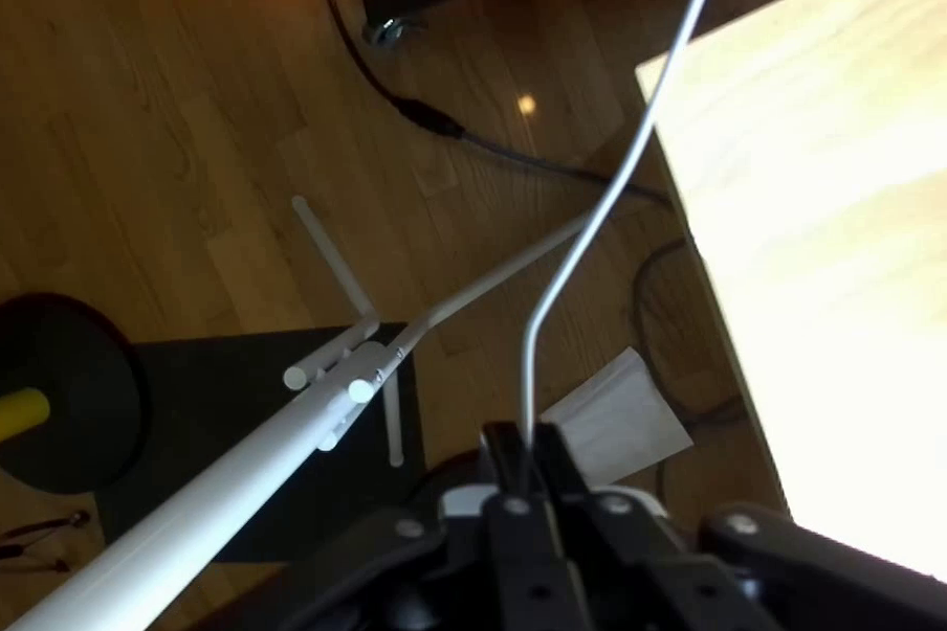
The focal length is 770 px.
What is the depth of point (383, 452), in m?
1.194
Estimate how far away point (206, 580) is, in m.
1.385
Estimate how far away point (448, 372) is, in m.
1.158
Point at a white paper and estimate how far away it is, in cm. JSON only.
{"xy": [617, 422], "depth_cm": 111.5}
